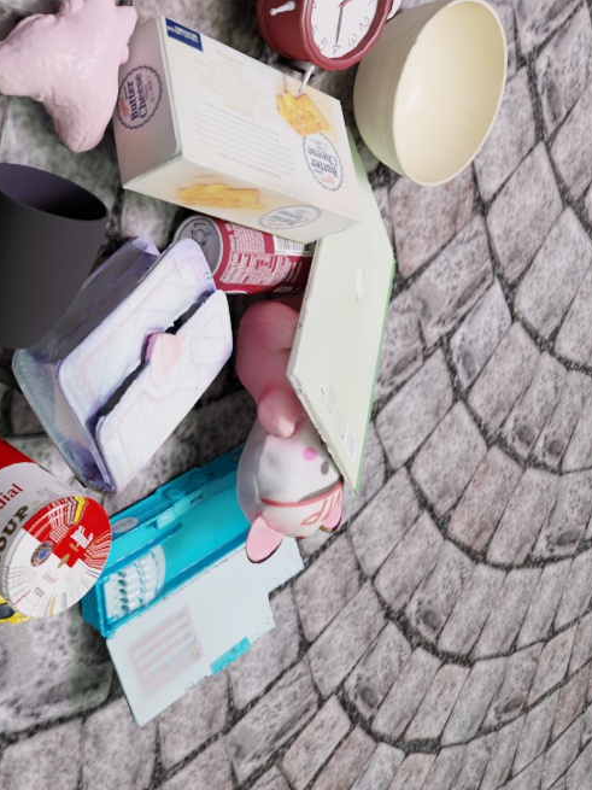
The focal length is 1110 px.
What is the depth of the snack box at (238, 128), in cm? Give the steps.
Endpoints: (112, 122), (362, 202)
True size ≈ 18.4 cm
Size in the image = √((362 − 112)² + (202 − 122)²) = 262 px
Distance = focal length × true size / size in the image = 1110 × 18.4 / 262 = 78.0 cm
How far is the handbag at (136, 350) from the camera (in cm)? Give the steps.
Endpoints: (212, 274), (50, 439)
True size ≈ 16.4 cm
Size in the image = √((212 − 50)² + (439 − 274)²) = 231 px
Distance = focal length × true size / size in the image = 1110 × 16.4 / 231 = 78.8 cm
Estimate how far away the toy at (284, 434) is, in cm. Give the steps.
Endpoints: (264, 300), (298, 539)
True size ≈ 20.0 cm
Size in the image = √((298 − 264)² + (539 − 300)²) = 241 px
Distance = focal length × true size / size in the image = 1110 × 20.0 / 241 = 92.1 cm
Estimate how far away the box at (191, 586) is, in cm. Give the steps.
Endpoints: (108, 654), (297, 542)
True size ≈ 19.2 cm
Size in the image = √((297 − 108)² + (654 − 542)²) = 220 px
Distance = focal length × true size / size in the image = 1110 × 19.2 / 220 = 96.9 cm
